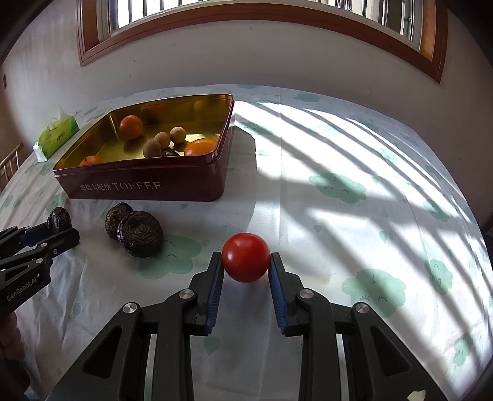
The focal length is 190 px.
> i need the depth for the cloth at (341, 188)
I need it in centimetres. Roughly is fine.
19
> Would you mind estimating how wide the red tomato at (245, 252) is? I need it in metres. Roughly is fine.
0.03
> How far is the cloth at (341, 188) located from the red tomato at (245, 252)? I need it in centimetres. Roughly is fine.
15
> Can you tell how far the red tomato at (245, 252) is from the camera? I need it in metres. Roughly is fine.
0.10
